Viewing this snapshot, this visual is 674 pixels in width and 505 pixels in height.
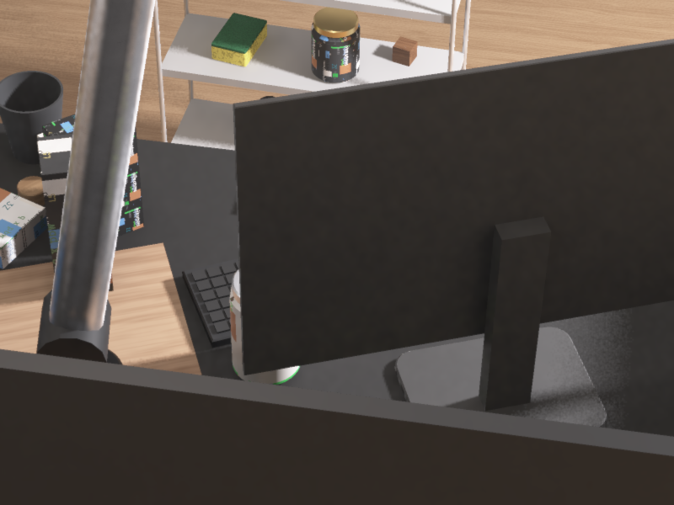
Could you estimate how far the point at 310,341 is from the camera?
78.35 inches

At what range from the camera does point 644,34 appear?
4084 mm

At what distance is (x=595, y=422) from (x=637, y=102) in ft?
1.36

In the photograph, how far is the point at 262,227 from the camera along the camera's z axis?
185.8 centimetres

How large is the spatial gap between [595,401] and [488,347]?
164mm

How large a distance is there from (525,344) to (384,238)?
0.24m

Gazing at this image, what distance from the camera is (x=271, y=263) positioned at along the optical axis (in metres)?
1.90

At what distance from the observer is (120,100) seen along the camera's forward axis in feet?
5.90

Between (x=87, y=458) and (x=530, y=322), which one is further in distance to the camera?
(x=530, y=322)

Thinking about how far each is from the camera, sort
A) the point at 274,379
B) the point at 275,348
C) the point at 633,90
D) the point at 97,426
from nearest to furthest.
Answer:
the point at 97,426 → the point at 633,90 → the point at 275,348 → the point at 274,379

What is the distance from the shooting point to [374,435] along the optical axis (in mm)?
1435

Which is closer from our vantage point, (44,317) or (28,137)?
(44,317)

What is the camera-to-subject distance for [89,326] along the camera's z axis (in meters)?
2.02

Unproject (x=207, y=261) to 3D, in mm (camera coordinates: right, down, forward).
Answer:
(-164, 11, 2298)

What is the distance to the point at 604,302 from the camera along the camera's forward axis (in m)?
2.07

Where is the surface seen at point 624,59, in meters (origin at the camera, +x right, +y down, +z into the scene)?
(0.290, -0.195, 1.826)

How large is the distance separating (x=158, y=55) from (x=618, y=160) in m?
1.49
